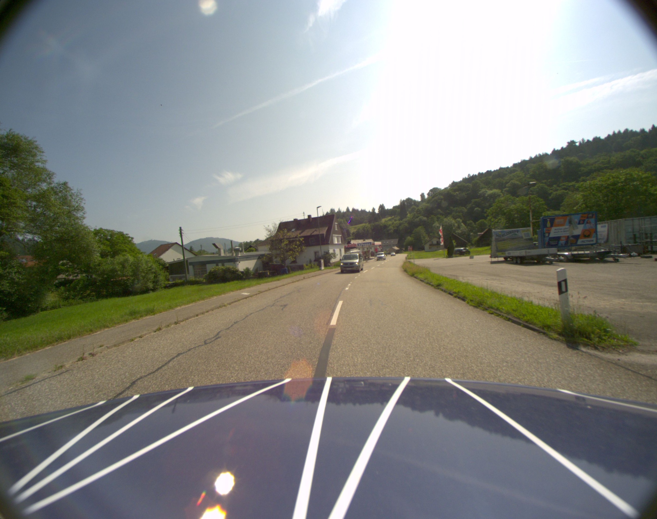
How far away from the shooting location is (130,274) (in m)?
32.1

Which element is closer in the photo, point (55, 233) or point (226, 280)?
point (55, 233)

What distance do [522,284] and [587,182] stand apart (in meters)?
55.4

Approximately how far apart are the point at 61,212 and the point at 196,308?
2881 centimetres

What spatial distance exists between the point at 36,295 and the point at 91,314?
34.2 ft

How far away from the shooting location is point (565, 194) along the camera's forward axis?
55.3 m

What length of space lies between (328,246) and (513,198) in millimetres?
67077

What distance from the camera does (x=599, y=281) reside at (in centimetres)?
928

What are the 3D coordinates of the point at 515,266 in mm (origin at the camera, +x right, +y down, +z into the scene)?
(13633, 347, 16903)

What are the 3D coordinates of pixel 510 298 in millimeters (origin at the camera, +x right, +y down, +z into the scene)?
(6262, 1262, 8004)

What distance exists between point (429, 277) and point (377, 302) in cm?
747

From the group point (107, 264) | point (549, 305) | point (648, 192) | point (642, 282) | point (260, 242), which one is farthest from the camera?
point (260, 242)

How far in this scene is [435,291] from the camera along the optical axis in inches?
401

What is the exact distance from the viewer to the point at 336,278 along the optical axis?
1769 cm

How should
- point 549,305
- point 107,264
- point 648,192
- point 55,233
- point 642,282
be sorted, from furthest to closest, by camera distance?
point 648,192 > point 107,264 > point 55,233 > point 642,282 > point 549,305

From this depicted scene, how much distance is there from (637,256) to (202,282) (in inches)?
1935

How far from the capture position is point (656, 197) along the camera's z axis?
37.8 meters

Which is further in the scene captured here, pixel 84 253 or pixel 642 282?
pixel 84 253

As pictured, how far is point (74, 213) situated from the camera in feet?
84.0

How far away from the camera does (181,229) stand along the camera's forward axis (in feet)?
131

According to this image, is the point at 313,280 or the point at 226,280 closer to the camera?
the point at 313,280

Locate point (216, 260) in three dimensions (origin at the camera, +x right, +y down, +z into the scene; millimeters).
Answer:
(-22019, -214, 44729)

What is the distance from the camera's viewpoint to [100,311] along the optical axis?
18.8 m
